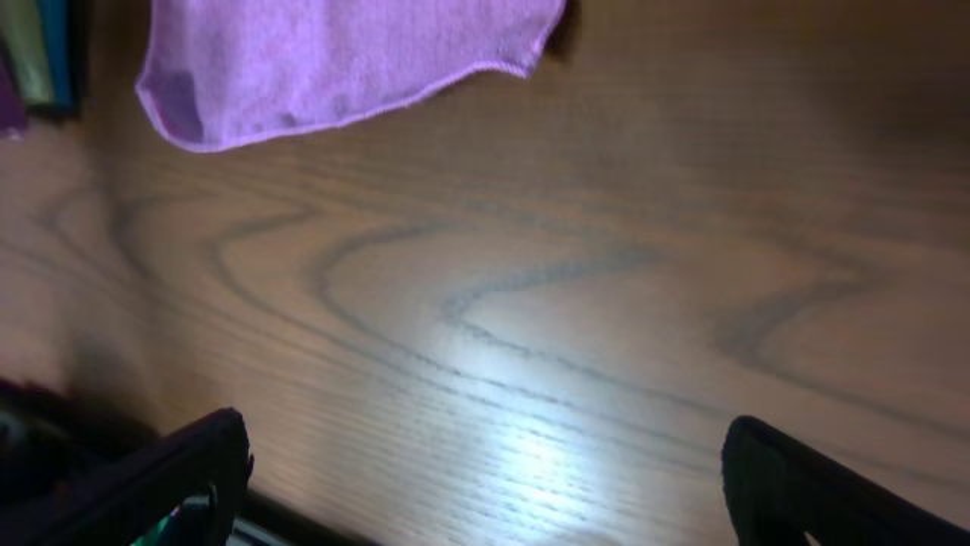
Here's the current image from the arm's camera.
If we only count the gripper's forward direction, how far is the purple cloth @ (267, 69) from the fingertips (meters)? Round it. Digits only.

0.26

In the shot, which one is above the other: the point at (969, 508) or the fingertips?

the fingertips

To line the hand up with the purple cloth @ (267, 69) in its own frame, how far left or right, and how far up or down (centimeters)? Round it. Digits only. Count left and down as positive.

[14, -6]

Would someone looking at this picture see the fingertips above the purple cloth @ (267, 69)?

no

